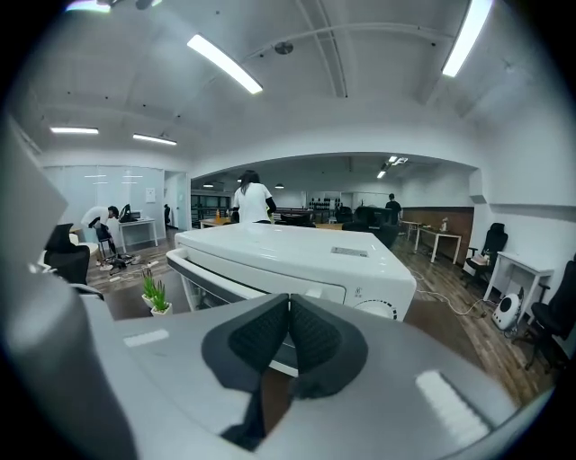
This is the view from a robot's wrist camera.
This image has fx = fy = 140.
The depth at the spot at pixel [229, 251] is 18.3 centimetres.
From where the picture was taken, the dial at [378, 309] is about 10.9 centimetres away.
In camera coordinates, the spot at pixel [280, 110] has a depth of 224.5 centimetres.
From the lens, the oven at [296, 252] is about 16.9 centimetres away.
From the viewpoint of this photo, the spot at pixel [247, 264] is 17.2 centimetres away.
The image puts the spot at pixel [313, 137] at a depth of 219.1 centimetres.
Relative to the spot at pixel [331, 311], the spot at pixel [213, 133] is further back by 302.7 centimetres.
